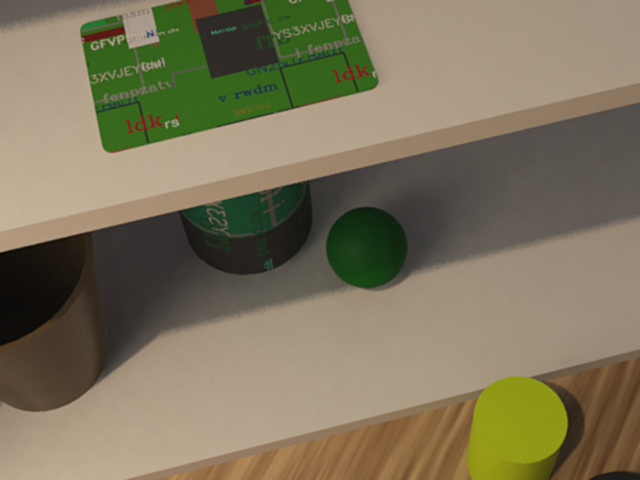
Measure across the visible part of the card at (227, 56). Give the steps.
True size ≈ 8.5 cm
Edge pixels: (91, 89), (356, 25)
Apparent size = √((356 - 91)² + (89 - 25)²) = 273 px
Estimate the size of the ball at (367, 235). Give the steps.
True size ≈ 3.9 cm
Edge pixels: (367, 207), (367, 288)
Apparent size = 288 - 207 = 81 px
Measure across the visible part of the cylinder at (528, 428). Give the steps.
True size ≈ 3.9 cm
Edge pixels: (471, 428), (566, 428)
Apparent size = 566 - 471 = 95 px
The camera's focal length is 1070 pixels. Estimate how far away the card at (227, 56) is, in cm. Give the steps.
Distance = focal length · true size / apparent size = 1070 · 8.5 / 273 = 33.3 cm
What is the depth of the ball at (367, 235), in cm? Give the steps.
Distance = focal length · true size / apparent size = 1070 · 3.9 / 81 = 51.5 cm
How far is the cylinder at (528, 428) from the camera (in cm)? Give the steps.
Distance = focal length · true size / apparent size = 1070 · 3.9 / 95 = 43.9 cm
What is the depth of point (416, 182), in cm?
56.1
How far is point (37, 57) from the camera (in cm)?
34.0
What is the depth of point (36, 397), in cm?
48.3
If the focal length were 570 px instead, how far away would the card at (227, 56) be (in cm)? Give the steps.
Distance = focal length · true size / apparent size = 570 · 8.5 / 273 = 17.7 cm
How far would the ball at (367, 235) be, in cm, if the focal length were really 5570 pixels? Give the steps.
Distance = focal length · true size / apparent size = 5570 · 3.9 / 81 = 268.2 cm
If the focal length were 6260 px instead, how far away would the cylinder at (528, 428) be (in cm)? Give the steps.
Distance = focal length · true size / apparent size = 6260 · 3.9 / 95 = 257.0 cm
